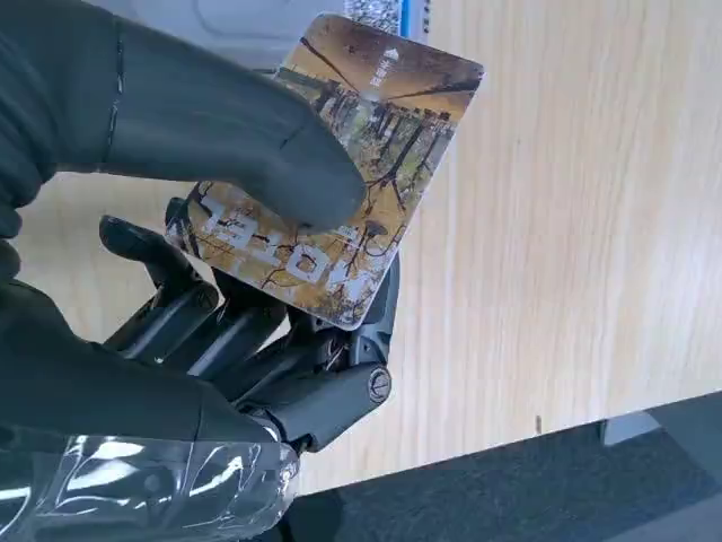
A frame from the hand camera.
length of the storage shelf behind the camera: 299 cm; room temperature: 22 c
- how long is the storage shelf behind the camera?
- the storage shelf is 299 cm long.
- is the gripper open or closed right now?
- partly closed, against a card
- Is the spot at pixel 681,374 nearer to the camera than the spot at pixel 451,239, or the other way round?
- the spot at pixel 451,239
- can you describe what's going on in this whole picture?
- dark robotic fingers are holding a card with an autumn tree picture and the word hotel on it, above a light wood table. a black mechanical hand with jointed fingers is right beneath the card, and some clear plastic is visible at the lower left. a dark floor shows past the table edge.
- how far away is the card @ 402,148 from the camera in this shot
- 12.6 centimetres
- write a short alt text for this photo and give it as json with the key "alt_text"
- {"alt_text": "dark robotic fingers and a black mechanical hand with a hotel card over a light wood table"}
